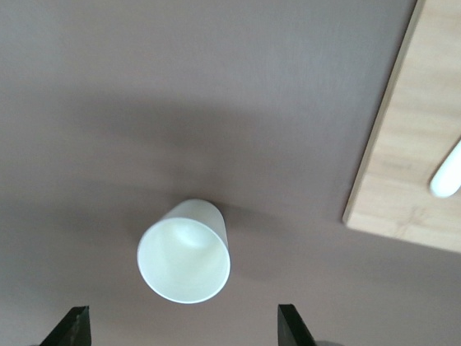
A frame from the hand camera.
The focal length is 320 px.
> Across and up/down, how far is the cutting board at [417, 143] from where the TCP is pointing (centimeters)? Use signs: + is right and up.
[19.6, 9.0]
> Tell me how much farther the gripper must advance to line up with the cutting board at [417, 143]. I need it in centimeters.
11.9
